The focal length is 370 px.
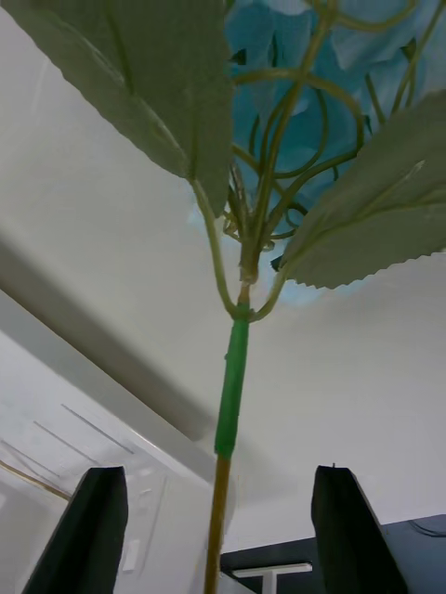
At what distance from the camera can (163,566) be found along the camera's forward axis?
0.824 feet

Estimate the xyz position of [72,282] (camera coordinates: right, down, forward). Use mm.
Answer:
(-89, -9, 217)

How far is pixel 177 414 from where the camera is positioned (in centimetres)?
28.0

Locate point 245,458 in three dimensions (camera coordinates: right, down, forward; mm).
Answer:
(21, 135, 303)

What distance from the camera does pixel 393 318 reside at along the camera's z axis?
0.20m

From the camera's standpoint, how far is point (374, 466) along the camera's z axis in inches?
11.12

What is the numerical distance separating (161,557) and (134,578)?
0.095 ft

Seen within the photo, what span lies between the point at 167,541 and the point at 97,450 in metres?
0.10

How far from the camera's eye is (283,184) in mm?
145

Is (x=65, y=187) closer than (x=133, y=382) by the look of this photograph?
Yes

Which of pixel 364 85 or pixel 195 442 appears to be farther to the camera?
pixel 195 442

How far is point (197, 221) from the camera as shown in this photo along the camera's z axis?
182mm

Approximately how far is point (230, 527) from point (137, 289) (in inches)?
12.36

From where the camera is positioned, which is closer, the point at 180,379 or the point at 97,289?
the point at 97,289

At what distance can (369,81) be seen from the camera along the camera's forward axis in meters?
0.12

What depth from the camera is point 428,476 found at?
0.28 m

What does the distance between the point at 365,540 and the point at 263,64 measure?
0.14 metres

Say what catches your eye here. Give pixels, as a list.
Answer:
- stem (231, 391)
